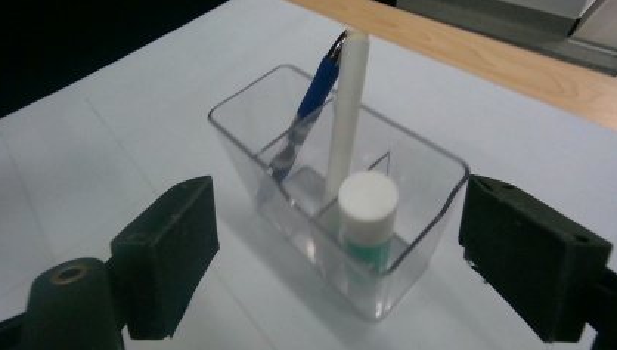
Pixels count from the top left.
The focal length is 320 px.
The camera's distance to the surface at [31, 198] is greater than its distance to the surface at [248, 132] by 0.09 meters.
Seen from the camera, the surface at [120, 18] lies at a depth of 0.50 meters.
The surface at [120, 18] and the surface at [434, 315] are 0.58 meters apart.
